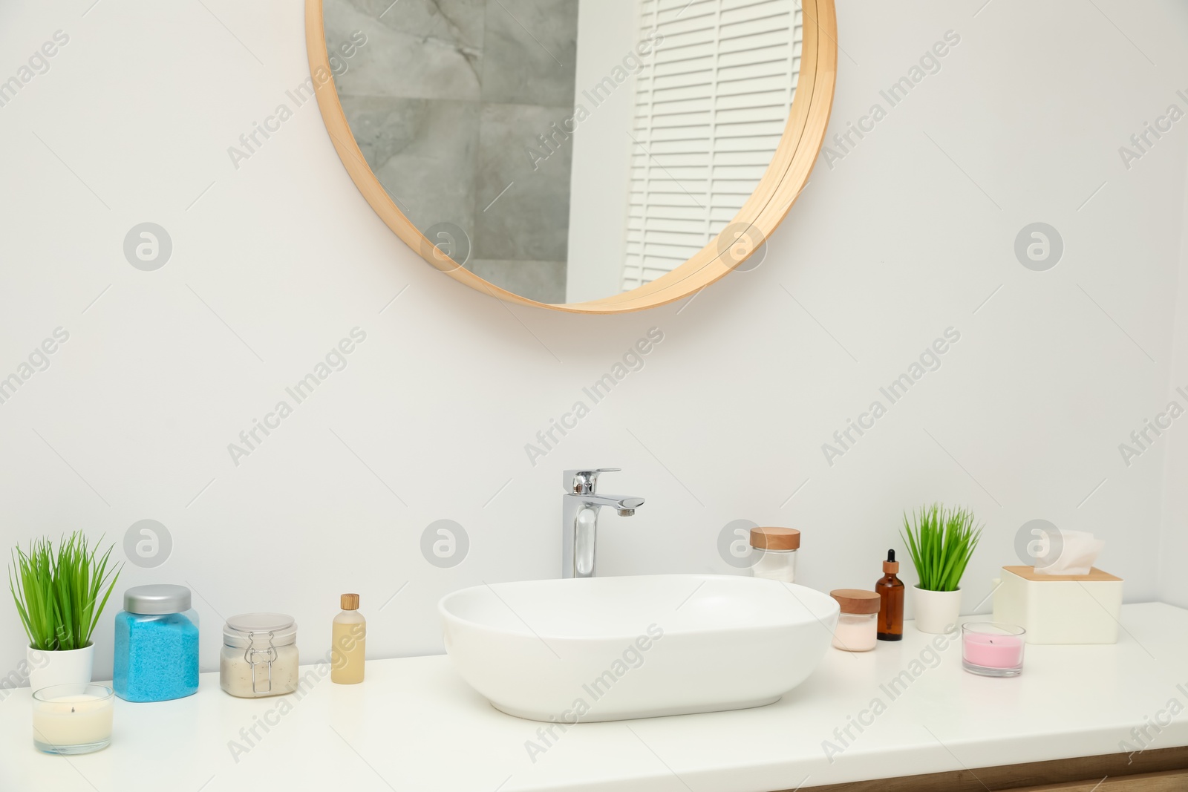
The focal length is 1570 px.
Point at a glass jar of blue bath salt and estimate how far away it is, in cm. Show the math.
Pixel: (156, 645)
Opposite edges: (151, 701), (160, 584)
Apparent size = sqrt((160 - 151)**2 + (701 - 584)**2) = 117 px
Physical size ~ 12.9 cm
Distance from the camera = focal length * physical size / apparent size = 1570 * 12.9 / 117 = 173.1 cm
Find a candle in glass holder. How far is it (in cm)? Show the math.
Pixel: (73, 718)
Opposite edges: (33, 730), (114, 707)
Apparent size = sqrt((114 - 33)**2 + (730 - 707)**2) = 84 px
Physical size ~ 8.6 cm
Distance from the camera = focal length * physical size / apparent size = 1570 * 8.6 / 84 = 160.7 cm
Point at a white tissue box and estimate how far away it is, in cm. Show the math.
Pixel: (1060, 606)
Opposite edges: (995, 596), (1120, 613)
Apparent size = sqrt((1120 - 995)**2 + (613 - 596)**2) = 126 px
Physical size ~ 16.6 cm
Distance from the camera = focal length * physical size / apparent size = 1570 * 16.6 / 126 = 206.8 cm
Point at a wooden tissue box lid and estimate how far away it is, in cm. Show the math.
Pixel: (1060, 577)
Opposite edges: (1003, 569), (1120, 578)
Apparent size = sqrt((1120 - 1003)**2 + (578 - 569)**2) = 117 px
Physical size ~ 15.8 cm
Distance from the camera = focal length * physical size / apparent size = 1570 * 15.8 / 117 = 212.0 cm
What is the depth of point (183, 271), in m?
1.802
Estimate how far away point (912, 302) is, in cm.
216.1
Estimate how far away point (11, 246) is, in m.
1.736
